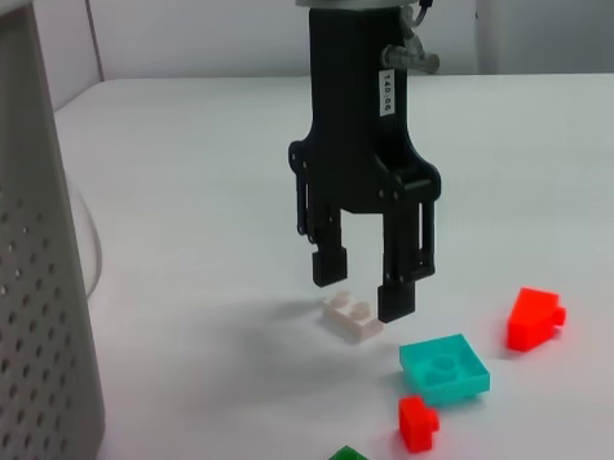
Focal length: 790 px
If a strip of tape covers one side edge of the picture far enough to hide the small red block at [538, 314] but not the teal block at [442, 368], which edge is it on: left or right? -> right
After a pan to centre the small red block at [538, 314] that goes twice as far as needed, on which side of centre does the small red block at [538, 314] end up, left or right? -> left
